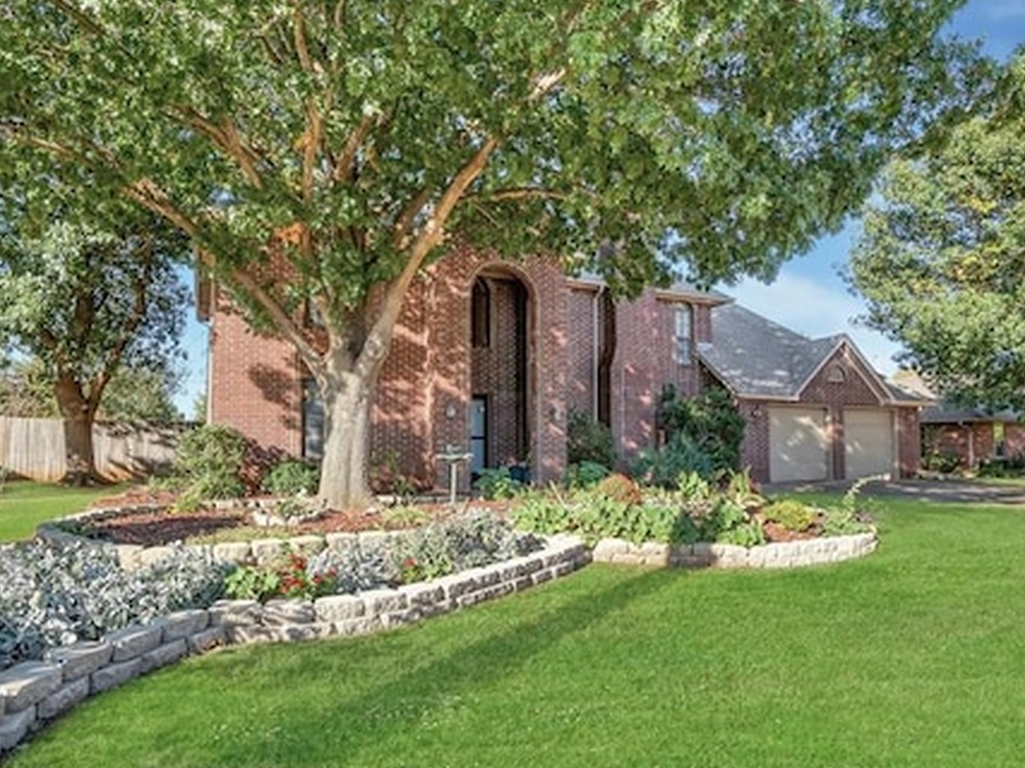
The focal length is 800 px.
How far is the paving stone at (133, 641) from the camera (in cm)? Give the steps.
Edge pixels: (108, 643), (161, 631)
True span ≈ 35.9 cm
Apparent span = √((161 − 108)² + (643 − 631)²) = 54 px
Depth = focal length × true span / apparent span = 800 × 35.9 / 54 = 531.9 cm
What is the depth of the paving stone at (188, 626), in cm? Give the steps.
Edge pixels: (162, 627), (210, 620)
True span ≈ 34.4 cm
Apparent span = √((210 − 162)² + (627 − 620)²) = 49 px
Depth = focal length × true span / apparent span = 800 × 34.4 / 49 = 561.6 cm
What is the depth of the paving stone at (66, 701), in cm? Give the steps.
Edge pixels: (36, 716), (90, 681)
True span ≈ 36.7 cm
Apparent span = √((90 − 36)² + (716 − 681)²) = 64 px
Depth = focal length × true span / apparent span = 800 × 36.7 / 64 = 458.8 cm
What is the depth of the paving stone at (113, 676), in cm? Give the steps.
Edge pixels: (90, 686), (142, 662)
True span ≈ 36.2 cm
Apparent span = √((142 − 90)² + (686 − 662)²) = 57 px
Depth = focal length × true span / apparent span = 800 × 36.2 / 57 = 508.1 cm
